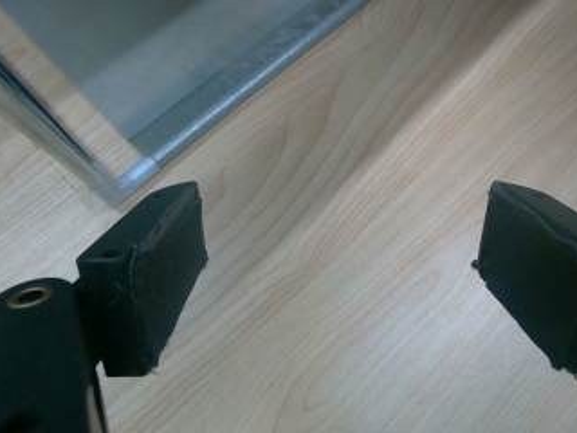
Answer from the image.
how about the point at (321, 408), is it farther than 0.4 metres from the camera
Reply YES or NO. NO
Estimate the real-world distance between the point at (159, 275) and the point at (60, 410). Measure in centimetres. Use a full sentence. The 3D distance between the point at (159, 275) and the point at (60, 410) comes to 3.6 centimetres.
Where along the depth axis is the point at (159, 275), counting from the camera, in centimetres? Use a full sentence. The depth of the point at (159, 275) is 8.5 centimetres.
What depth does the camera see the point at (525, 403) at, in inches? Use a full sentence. The point at (525, 403) has a depth from the camera of 7.8 inches.
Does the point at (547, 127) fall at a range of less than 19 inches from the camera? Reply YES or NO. YES
